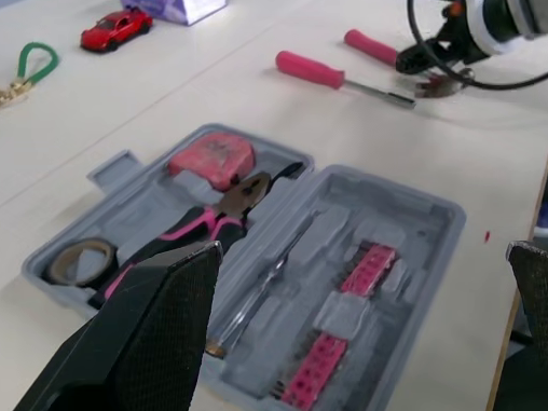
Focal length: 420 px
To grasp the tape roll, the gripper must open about four centimetres.
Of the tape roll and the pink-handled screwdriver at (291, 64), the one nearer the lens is the tape roll.
